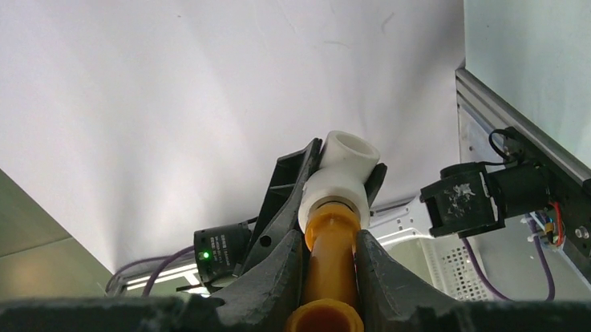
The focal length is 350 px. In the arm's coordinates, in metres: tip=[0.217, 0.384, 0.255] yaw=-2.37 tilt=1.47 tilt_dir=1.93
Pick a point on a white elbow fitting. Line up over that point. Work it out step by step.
White elbow fitting: pixel (334, 184)
Spot straight below the gripper: (329, 234)
Offset right in the picture: about -0.007 m
Offset up in the picture: about -0.033 m (measured in the arm's xy plane; from this camera angle, the point appears above the landing spot)
Picture right, in the arm's axes = (cos(yaw), sin(yaw)) = (cos(-2.37), sin(-2.37)) = (-0.717, -0.697)
Picture up, in the arm's axes = (-sin(yaw), cos(yaw)) = (0.697, -0.717)
Move = offset right * picture right + offset up * picture up = -0.007 * (-0.717, -0.697) + (-0.033) * (0.697, -0.717) = (-0.018, 0.029) m
Goal = tip + move = (0.217, 0.384) + (-0.018, 0.029) = (0.199, 0.413) m
Length of the move = sqrt((-0.018)^2 + 0.029^2) = 0.034 m
Lined up before the move (within 0.02 m)? 0.034 >= 0.02, so no
